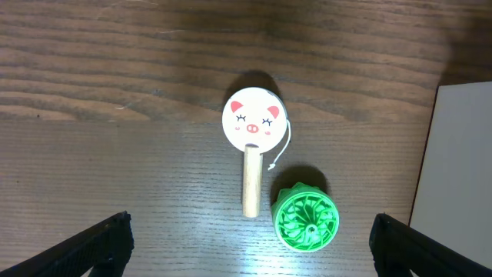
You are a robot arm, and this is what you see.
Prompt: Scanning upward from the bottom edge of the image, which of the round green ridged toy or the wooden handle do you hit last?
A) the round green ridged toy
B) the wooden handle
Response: B

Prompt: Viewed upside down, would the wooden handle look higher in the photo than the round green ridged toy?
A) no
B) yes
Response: A

